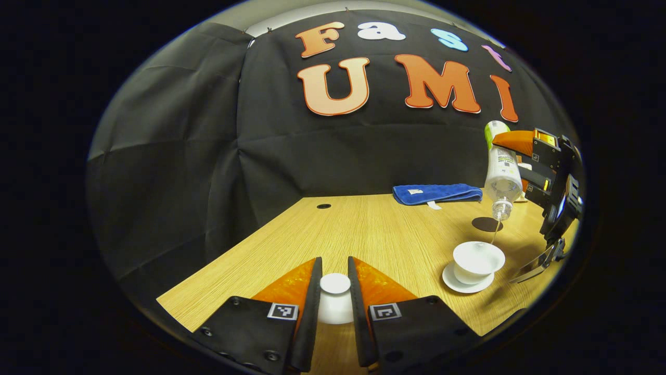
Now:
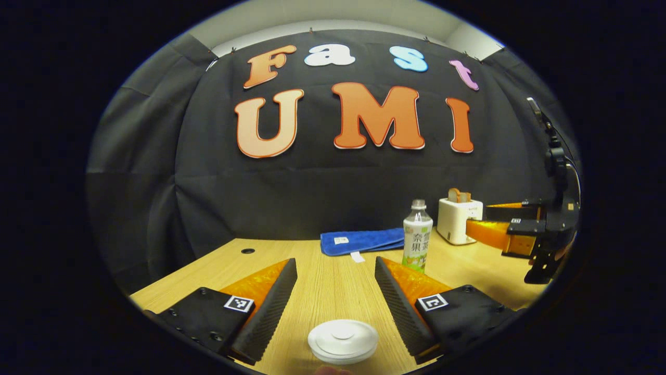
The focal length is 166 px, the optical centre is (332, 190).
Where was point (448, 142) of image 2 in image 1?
[498, 111]
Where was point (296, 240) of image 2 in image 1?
[367, 194]
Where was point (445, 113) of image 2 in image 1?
[491, 87]
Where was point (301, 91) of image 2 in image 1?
[365, 59]
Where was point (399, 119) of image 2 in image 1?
[457, 87]
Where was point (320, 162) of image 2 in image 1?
[394, 120]
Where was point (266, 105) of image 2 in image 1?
[332, 71]
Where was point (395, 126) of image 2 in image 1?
[455, 93]
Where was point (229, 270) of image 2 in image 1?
[314, 225]
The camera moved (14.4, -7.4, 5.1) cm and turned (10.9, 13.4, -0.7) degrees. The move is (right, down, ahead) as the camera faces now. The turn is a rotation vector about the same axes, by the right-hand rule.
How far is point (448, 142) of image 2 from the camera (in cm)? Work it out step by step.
Same point in image 1: (498, 111)
Lens distortion: too large to triangulate
Depth by eye ≈ 54.6 cm
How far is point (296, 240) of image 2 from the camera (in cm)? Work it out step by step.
Same point in image 1: (367, 194)
Lens distortion: too large to triangulate
Depth by eye ≈ 65.3 cm
